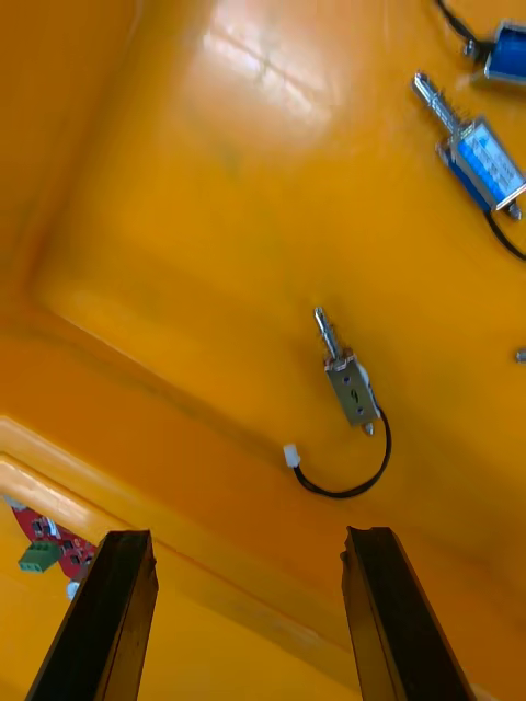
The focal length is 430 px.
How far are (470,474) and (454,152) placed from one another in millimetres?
141

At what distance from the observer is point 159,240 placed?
18.2cm

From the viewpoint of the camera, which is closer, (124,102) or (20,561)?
(124,102)

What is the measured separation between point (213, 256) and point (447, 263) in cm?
9.5

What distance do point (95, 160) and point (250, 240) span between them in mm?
71

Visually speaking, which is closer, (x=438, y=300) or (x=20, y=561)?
(x=438, y=300)

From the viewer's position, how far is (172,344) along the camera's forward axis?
197mm

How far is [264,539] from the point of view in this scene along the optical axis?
159 millimetres

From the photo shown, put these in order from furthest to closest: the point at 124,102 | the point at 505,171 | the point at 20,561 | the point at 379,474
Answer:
1. the point at 20,561
2. the point at 379,474
3. the point at 124,102
4. the point at 505,171

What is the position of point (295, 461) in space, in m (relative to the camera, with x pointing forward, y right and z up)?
(0.189, 0.019, -0.053)

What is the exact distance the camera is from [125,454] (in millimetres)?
158

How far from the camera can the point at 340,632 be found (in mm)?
154

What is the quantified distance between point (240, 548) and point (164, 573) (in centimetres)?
3.1

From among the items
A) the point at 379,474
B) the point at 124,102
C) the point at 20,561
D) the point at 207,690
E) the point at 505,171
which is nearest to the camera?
the point at 505,171

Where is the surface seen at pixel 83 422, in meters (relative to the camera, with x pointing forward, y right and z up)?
(0.161, -0.063, -0.031)

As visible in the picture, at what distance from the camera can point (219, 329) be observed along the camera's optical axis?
19.1 centimetres

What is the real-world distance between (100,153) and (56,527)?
19.2cm

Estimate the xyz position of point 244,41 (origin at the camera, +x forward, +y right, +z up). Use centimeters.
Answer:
(15.5, -0.3, 10.8)

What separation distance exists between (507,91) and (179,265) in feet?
0.453

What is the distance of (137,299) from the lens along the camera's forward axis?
192 millimetres

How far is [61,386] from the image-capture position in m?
0.171

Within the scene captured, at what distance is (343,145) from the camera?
162 mm

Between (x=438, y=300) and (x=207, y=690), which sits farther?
(x=207, y=690)
